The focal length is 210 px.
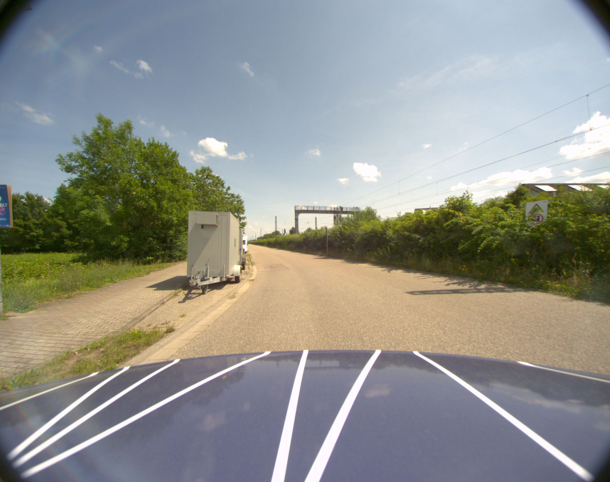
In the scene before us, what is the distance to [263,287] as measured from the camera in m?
8.38

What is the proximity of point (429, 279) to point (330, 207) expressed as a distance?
42003mm

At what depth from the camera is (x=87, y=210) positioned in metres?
12.5

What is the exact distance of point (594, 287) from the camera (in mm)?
5171

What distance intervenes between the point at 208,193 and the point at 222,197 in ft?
10.7

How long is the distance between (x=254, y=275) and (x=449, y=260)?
911 cm

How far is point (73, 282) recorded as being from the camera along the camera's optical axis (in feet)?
19.5

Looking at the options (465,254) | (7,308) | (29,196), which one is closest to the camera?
(7,308)

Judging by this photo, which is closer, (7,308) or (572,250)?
(7,308)

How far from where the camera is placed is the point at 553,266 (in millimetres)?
6177

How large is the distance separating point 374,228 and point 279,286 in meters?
9.12

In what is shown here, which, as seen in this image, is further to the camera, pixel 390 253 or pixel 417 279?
pixel 390 253

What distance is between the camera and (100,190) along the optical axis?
13.2 meters

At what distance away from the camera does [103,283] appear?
26.0ft

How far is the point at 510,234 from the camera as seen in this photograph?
652 cm

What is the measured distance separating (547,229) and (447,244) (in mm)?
3172

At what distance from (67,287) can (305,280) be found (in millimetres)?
7426

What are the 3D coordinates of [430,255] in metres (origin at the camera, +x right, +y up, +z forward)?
(5.76, -0.56, 9.91)

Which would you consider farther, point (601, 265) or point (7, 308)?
point (601, 265)

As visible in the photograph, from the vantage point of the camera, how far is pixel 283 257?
77.1ft

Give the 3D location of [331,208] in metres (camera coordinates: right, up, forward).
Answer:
(6.06, 8.11, 50.25)

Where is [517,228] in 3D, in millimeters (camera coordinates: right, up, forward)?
(6441, 455, 6529)

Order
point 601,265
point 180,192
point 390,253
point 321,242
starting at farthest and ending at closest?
1. point 321,242
2. point 180,192
3. point 390,253
4. point 601,265
